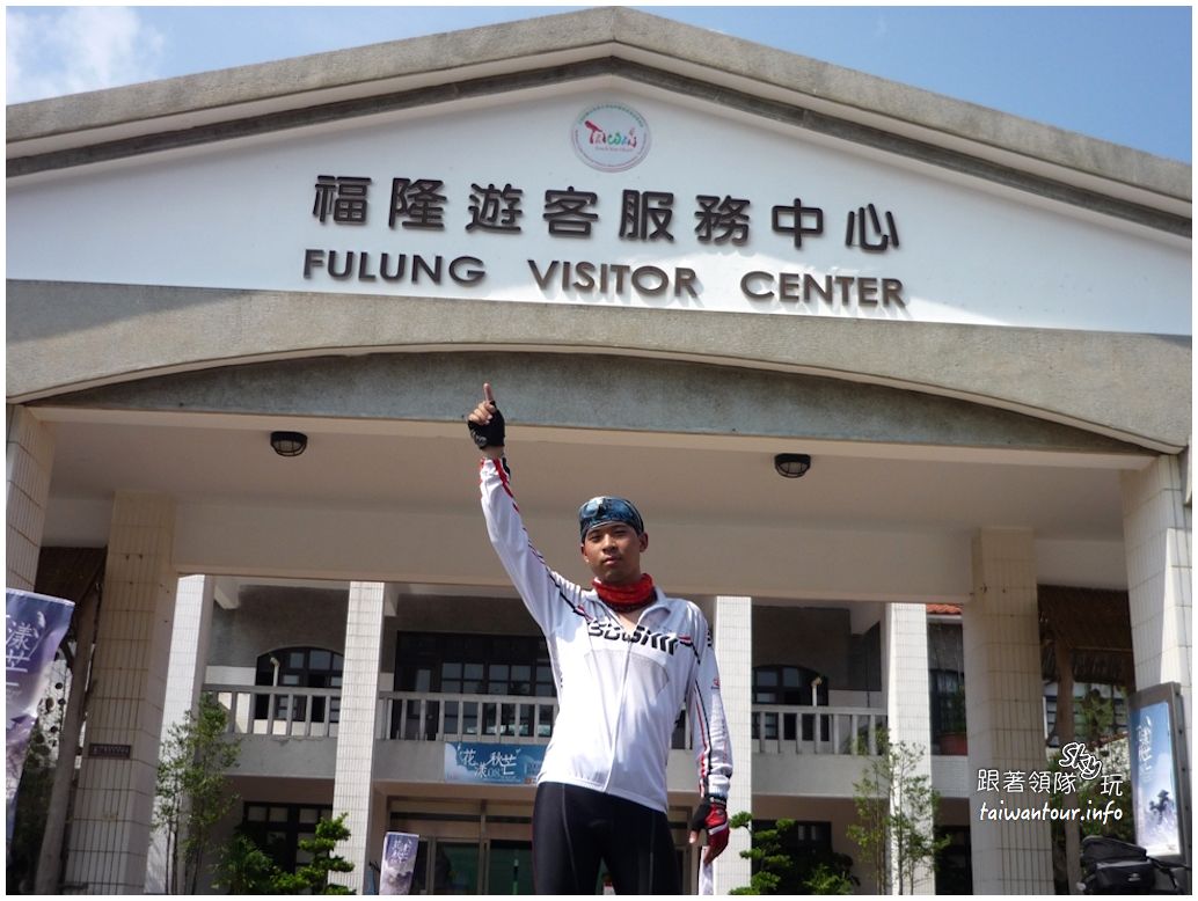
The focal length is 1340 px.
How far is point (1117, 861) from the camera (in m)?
5.578
